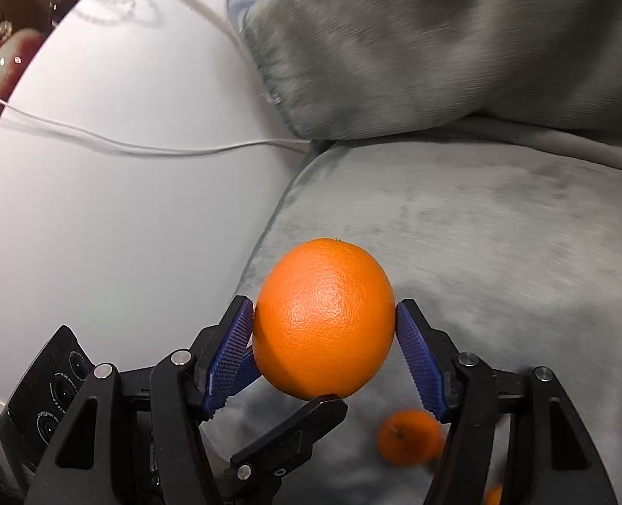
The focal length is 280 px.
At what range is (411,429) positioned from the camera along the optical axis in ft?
0.465

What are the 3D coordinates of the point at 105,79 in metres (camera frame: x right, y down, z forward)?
(-0.214, -0.170, 0.186)

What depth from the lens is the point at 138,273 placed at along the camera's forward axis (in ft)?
0.903

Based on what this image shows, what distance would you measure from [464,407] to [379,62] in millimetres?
220

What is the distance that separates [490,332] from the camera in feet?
0.479

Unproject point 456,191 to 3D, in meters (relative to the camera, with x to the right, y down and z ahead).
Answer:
(0.114, -0.047, 0.196)

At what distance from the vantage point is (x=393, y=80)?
18.2 cm

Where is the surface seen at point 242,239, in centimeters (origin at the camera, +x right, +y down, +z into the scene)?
(-8.7, -1.6, 34.9)

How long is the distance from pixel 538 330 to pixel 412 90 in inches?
7.49

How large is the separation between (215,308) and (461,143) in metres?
0.337

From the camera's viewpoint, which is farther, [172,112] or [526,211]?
[172,112]

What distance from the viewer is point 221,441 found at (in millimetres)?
254

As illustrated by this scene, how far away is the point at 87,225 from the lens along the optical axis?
8.86 inches

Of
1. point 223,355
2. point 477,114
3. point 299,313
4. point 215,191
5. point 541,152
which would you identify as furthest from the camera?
point 215,191

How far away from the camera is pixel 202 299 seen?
334 mm

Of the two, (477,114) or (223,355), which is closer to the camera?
(223,355)

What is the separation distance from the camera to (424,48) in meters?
0.138

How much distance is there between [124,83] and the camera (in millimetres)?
202

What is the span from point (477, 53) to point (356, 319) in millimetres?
161

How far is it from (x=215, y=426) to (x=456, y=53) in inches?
16.16

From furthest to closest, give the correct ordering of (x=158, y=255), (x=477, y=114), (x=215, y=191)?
(x=215, y=191), (x=158, y=255), (x=477, y=114)

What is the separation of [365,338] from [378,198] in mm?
175

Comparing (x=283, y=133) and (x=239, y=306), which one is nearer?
(x=239, y=306)
